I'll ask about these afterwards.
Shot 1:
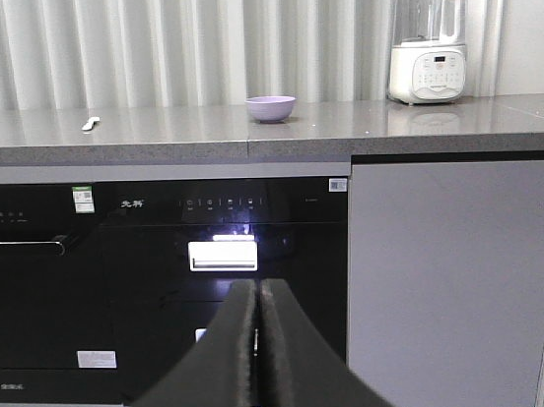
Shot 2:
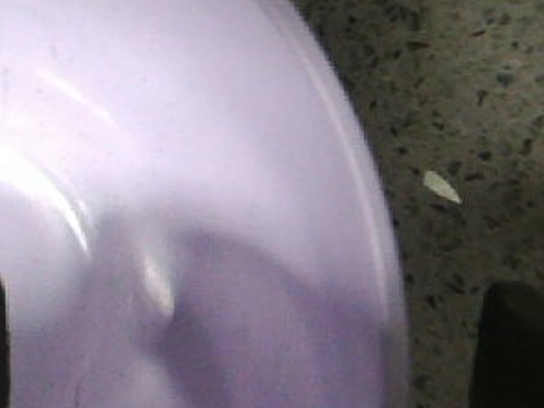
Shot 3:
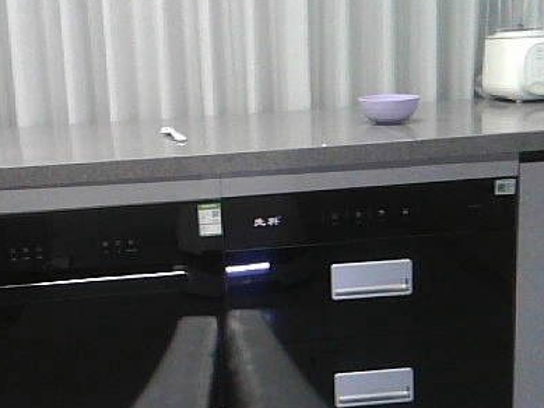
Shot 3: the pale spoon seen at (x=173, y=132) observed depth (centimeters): 152
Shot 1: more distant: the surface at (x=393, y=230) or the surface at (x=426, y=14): surface at (x=426, y=14)
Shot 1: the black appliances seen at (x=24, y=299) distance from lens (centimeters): 120
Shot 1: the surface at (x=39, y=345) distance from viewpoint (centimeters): 126
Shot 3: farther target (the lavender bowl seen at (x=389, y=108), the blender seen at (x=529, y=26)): blender
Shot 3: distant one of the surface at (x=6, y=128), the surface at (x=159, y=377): surface at (x=6, y=128)
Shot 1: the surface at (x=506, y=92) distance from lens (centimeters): 161
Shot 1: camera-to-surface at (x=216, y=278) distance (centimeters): 117
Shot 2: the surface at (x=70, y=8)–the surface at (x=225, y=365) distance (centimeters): 6
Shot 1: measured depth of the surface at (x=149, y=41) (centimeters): 166
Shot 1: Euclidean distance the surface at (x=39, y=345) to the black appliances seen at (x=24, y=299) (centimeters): 14
